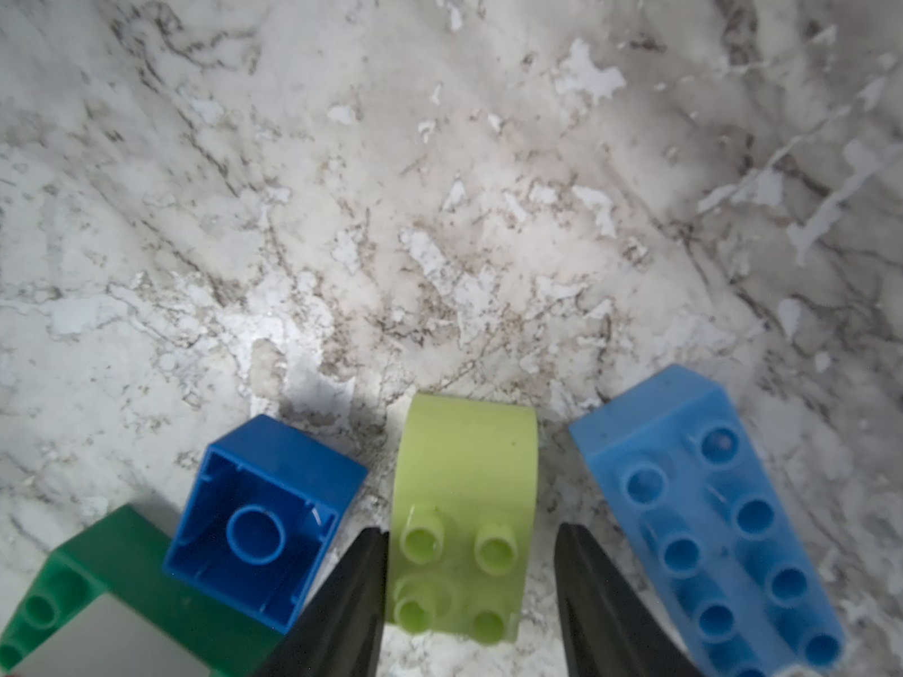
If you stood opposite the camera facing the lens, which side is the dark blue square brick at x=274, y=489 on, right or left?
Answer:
Right
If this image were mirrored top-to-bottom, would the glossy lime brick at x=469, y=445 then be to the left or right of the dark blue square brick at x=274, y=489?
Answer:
Right
